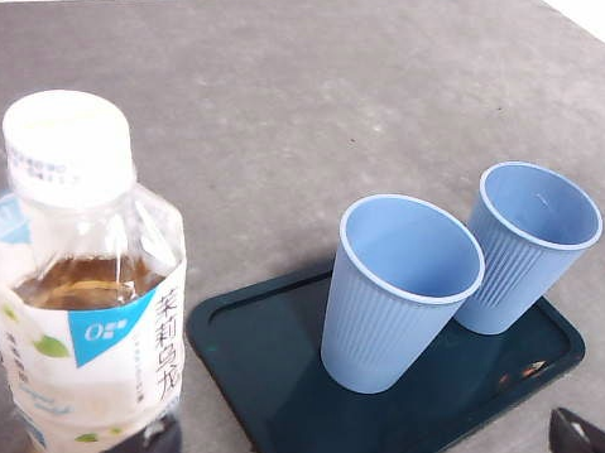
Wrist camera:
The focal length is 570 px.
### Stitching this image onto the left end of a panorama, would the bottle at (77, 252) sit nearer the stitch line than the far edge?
no

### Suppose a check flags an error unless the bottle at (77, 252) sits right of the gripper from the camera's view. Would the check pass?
no

